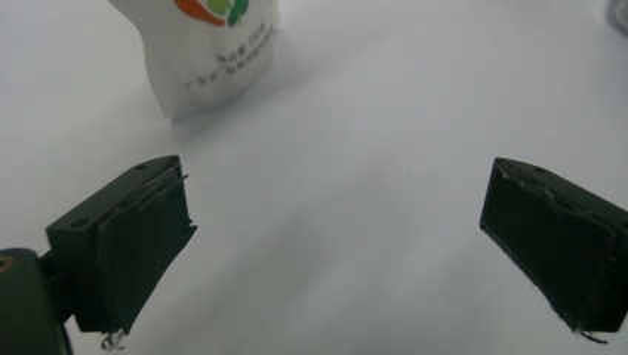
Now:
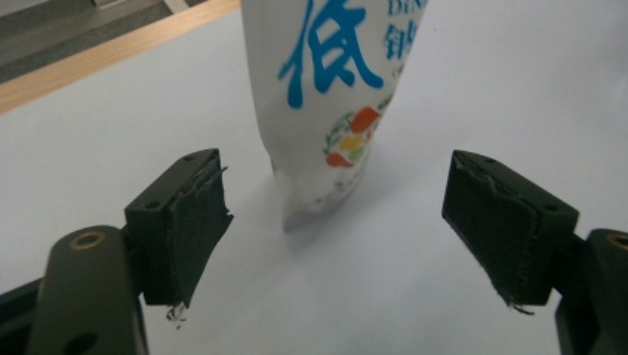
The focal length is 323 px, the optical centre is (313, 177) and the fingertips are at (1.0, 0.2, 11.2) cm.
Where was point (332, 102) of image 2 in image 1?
out of view
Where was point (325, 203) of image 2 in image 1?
[214, 88]
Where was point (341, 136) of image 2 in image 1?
out of view
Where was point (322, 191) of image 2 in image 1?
[201, 66]
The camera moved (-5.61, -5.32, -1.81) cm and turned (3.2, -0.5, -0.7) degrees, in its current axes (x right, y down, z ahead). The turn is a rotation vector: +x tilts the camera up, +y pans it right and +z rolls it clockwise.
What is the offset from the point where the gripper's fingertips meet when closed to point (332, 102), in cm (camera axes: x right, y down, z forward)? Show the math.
Match in image 1: out of view, so can't triangulate
Depth by eye ≈ 11.9 cm
Right of the camera = (x − centre x) × depth ÷ focal length = (332 − 313) × 11.9 ÷ 323 = 0.7 cm
Down from the camera = (y − centre y) × depth ÷ focal length = (102 − 177) × 11.9 ÷ 323 = -2.8 cm
Offset = (right, down, depth) − fingertips = (0.7, -2.8, 11.9) − (1.0, 0.2, 11.2) = (-0.3, -3.0, 0.7) cm
Is that point where the fingertips would close? no
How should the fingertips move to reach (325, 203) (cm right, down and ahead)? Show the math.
Match in image 1: (214, 88)
Lens distortion: small
Without the rotation = (214, 88) rotated by (-3.2, 0.5, 0.7) degrees = (219, 106)
Parallax in x = 219 − 325 = -106 px
Pixels from centre = 219 − 313 = -94 px
Depth = (focal length × move right − pixels from centre × move ahead) ÷ parallax = (323 × (-5.61) − (-94) × (-1.81)) ÷ (-106) = (-1812.03 − 170.14) ÷ (-106) = -1982.17 ÷ (-106) = 18.7 cm
Right of the camera = (x − centre x) × depth ÷ focal length = (325 − 313) × 18.7 ÷ 323 = 0.7 cm
Down from the camera = (y − centre y) × depth ÷ focal length = (203 − 177) × 18.7 ÷ 323 = 1.5 cm
Offset = (right, down, depth) − fingertips = (0.7, 1.5, 18.7) − (1.0, 0.2, 11.2) = (-0.3, 1.3, 7.5) cm
Is that point where the fingertips would close? no
